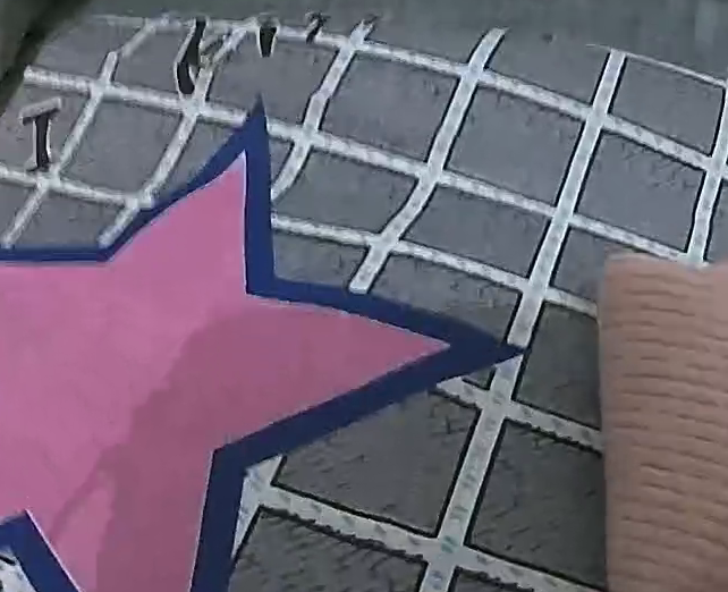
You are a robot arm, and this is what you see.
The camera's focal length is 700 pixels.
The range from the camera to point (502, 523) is 13.0 cm.
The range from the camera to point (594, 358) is 16.2 cm.
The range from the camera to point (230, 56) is 23.9 cm.
